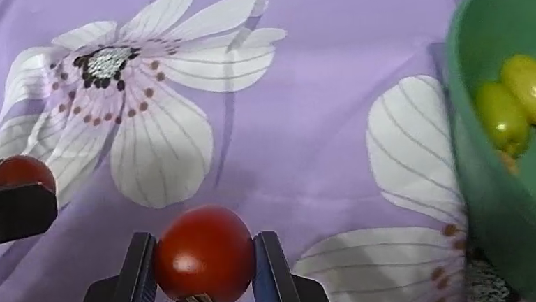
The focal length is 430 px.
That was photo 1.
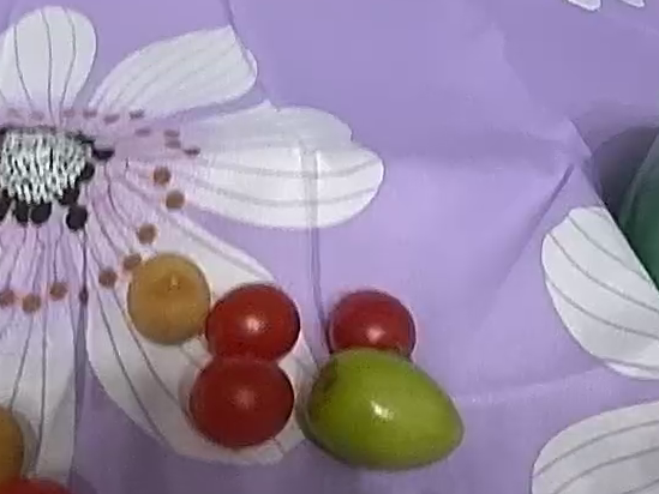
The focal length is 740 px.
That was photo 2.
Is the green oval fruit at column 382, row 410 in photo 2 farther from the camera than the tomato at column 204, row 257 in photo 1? Yes.
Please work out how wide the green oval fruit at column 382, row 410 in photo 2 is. About 4.4 centimetres.
